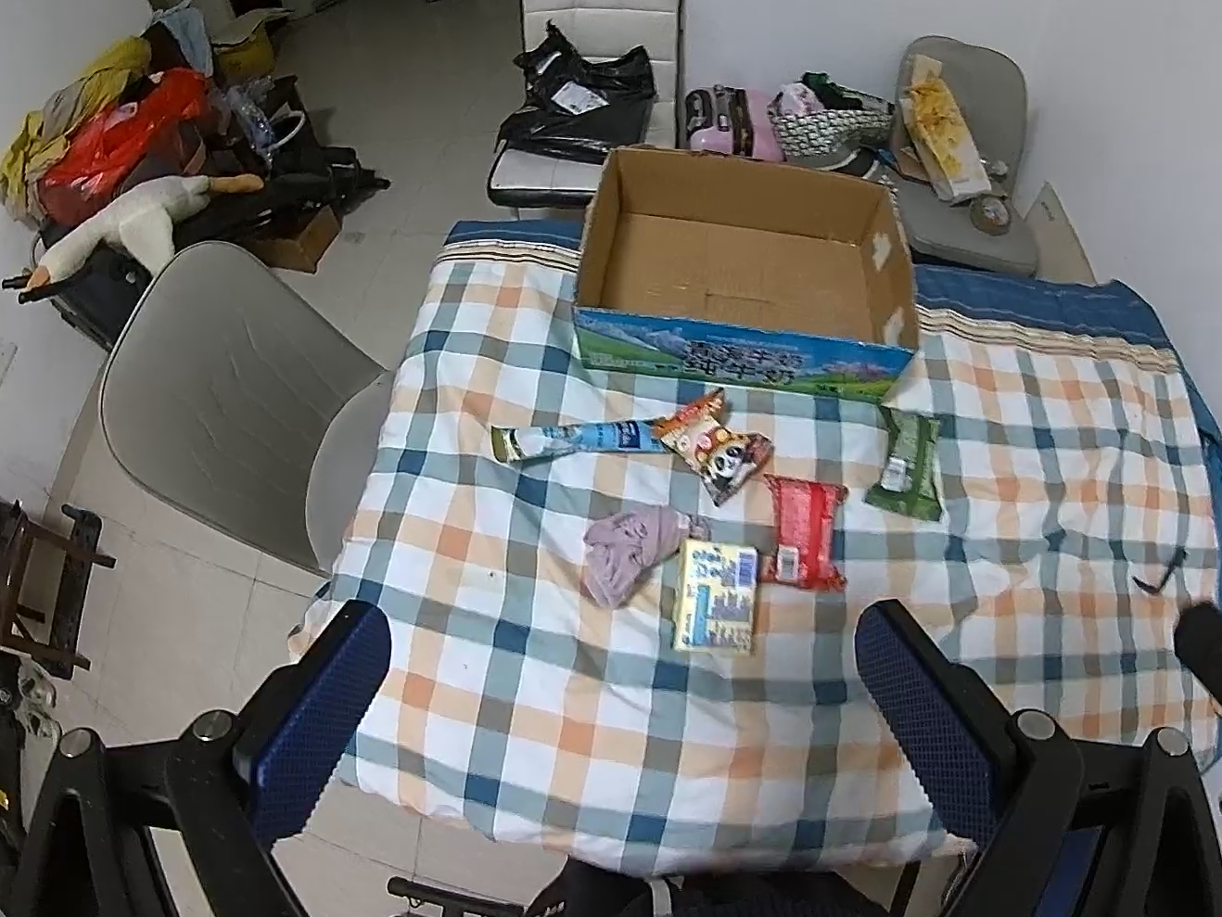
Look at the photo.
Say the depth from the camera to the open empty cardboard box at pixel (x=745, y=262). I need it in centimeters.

68.1 cm

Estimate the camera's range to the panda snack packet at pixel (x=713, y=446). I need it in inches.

21.2 in

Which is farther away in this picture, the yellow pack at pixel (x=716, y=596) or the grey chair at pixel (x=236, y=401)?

The grey chair

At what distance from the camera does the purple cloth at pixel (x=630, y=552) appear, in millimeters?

509 mm

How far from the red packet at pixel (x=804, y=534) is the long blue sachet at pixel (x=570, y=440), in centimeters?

24.0 cm

